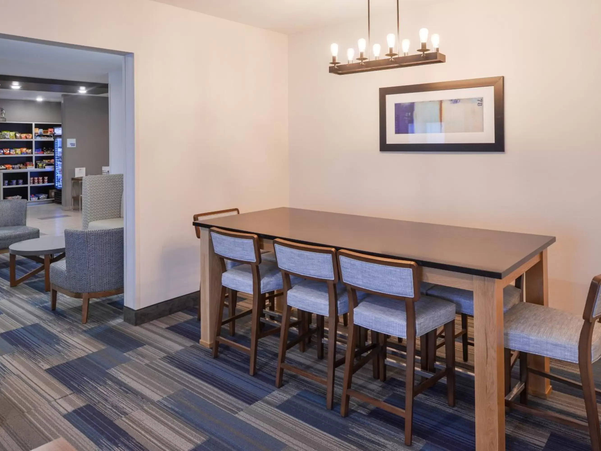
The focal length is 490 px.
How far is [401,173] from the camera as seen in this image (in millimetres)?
4378

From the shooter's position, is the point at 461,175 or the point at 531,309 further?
the point at 461,175

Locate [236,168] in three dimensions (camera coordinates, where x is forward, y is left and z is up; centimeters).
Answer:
(474, 61, 55)

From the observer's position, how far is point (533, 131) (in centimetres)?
364

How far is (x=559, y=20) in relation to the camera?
11.3 feet

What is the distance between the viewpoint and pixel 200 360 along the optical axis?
334 cm

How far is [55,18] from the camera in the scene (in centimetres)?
332

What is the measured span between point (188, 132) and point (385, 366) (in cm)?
253

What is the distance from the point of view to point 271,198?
515cm

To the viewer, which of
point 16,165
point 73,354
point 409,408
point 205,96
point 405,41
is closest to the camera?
point 409,408

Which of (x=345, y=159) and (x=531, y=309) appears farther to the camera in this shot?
(x=345, y=159)

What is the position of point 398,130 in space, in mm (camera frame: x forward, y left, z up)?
(4323, -858, 832)

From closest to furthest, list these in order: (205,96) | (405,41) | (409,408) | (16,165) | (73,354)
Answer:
(409,408) < (405,41) < (73,354) < (205,96) < (16,165)

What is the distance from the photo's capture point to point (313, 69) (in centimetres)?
490

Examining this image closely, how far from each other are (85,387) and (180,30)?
2.84m

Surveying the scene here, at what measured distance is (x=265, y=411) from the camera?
8.86 ft

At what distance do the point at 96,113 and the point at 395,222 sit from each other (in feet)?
32.2

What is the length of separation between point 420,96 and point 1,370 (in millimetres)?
3701

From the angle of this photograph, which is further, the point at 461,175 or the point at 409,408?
the point at 461,175

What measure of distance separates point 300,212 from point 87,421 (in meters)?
2.06

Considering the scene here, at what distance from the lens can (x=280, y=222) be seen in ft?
11.2

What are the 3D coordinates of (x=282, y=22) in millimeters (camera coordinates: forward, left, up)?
(4557, 165, 1879)

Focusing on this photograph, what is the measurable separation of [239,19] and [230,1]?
0.59 m
